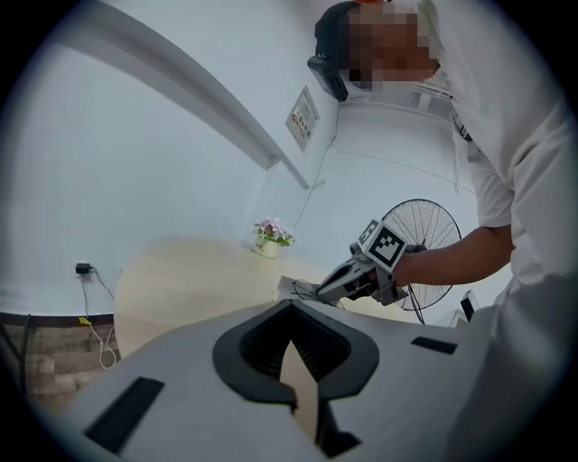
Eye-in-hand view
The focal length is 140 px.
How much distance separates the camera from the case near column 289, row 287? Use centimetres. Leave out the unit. 29.7
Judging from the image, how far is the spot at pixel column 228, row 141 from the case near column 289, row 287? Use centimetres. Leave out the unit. 98.2
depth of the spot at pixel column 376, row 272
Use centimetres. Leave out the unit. 20.7
